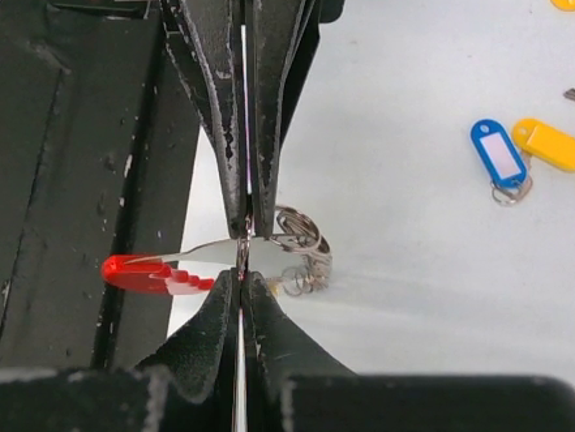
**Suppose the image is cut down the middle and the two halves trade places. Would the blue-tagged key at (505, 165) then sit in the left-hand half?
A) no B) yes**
B)

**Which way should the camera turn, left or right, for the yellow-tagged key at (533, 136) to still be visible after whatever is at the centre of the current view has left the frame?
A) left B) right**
B)

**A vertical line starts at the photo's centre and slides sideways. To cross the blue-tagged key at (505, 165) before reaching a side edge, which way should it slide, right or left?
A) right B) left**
A)

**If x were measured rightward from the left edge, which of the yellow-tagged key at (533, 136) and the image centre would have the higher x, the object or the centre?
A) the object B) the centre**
A)

